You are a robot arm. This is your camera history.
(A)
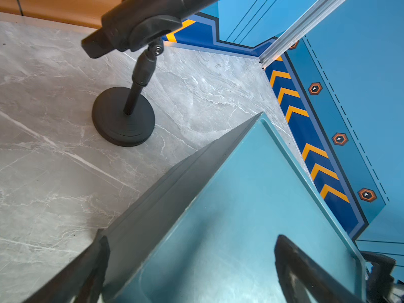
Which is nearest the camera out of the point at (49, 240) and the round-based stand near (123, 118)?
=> the point at (49, 240)
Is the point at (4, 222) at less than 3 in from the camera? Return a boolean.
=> false
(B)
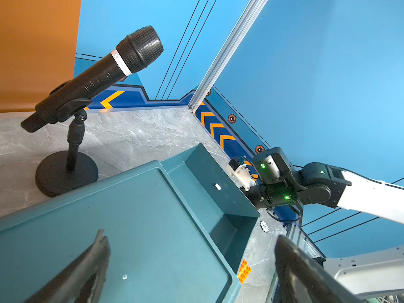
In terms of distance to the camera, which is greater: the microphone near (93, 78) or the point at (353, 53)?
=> the point at (353, 53)
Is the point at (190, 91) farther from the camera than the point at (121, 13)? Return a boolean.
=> true
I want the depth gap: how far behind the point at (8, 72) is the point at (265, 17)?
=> 13.2 in
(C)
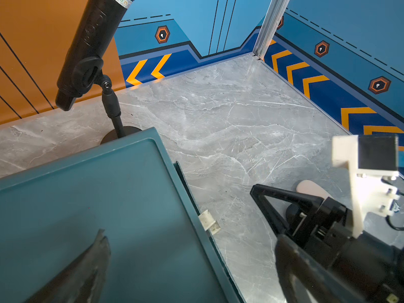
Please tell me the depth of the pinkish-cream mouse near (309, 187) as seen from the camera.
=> 15.9 in
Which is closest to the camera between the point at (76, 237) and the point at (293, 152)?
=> the point at (76, 237)
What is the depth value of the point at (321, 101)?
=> 25.6 in
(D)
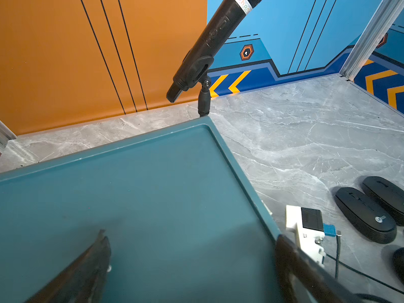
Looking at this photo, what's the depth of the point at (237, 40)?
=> 19.6 in
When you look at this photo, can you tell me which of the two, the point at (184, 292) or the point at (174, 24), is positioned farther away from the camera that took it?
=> the point at (174, 24)
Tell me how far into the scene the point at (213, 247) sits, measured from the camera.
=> 4.1 in
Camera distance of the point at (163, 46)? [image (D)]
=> 17.4 in
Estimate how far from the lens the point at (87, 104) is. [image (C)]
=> 17.6 in
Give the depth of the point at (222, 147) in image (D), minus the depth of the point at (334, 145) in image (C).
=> -1.5 in
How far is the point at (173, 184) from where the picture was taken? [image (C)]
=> 5.5 in
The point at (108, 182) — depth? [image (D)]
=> 5.0 in
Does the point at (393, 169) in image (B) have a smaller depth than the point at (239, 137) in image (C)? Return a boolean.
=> false
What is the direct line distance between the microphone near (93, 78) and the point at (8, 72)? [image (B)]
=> 11.8 in
